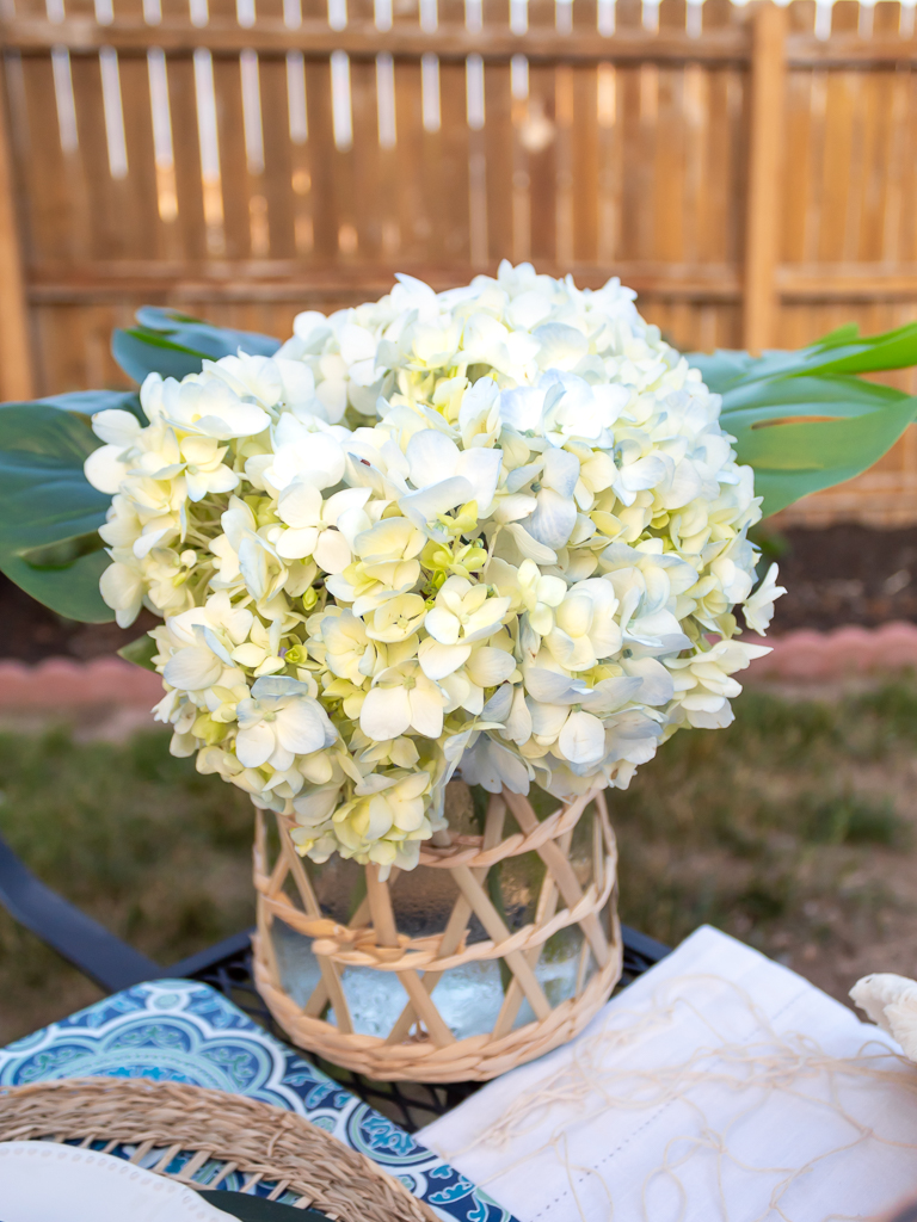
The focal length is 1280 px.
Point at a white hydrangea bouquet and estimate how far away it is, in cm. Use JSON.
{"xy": [434, 555], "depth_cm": 45.3}
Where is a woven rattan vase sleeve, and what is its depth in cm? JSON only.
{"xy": [445, 949], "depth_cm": 53.6}
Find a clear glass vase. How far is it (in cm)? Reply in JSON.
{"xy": [430, 919], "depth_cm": 54.1}
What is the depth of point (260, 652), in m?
0.466
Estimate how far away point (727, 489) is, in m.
0.504
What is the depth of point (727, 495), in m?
0.499
